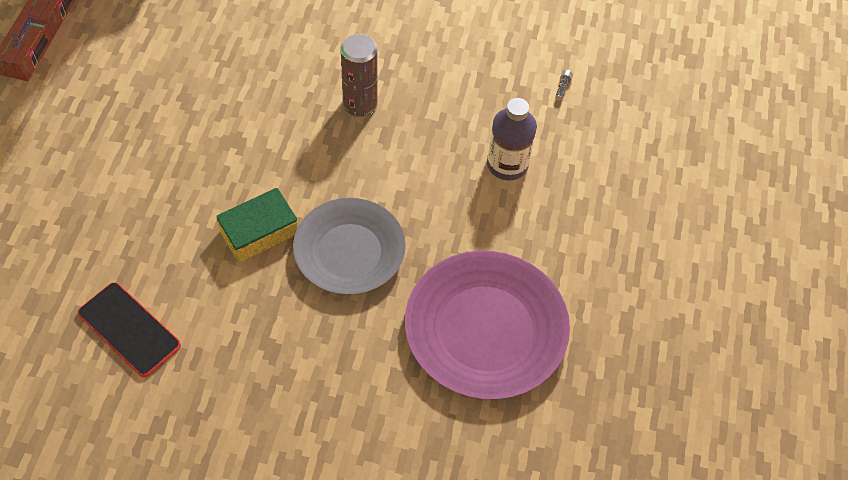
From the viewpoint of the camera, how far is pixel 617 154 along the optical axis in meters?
1.600

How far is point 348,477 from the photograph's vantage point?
132.7cm

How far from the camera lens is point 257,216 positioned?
1.471 metres

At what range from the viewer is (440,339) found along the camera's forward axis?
1.425 metres

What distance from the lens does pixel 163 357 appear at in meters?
1.392

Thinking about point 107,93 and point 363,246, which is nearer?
point 363,246

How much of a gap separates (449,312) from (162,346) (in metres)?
0.384

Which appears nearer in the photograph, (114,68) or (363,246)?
(363,246)

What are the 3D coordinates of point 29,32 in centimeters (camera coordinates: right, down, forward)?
(-60.4, -31.8, 162.7)

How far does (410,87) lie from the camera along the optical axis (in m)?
1.651

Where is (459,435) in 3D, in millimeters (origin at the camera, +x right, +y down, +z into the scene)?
(45, 250, 1361)

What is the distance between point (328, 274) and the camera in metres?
1.467

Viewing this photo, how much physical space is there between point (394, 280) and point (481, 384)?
0.647 ft

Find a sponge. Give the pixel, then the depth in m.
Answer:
[257, 224], 1.464 m

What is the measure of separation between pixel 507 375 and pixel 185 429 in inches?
16.55

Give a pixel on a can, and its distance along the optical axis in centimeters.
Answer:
(359, 74), 152.7 centimeters

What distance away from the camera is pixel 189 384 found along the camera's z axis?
1.382 m

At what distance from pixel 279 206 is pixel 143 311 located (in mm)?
232

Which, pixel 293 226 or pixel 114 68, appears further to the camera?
pixel 114 68
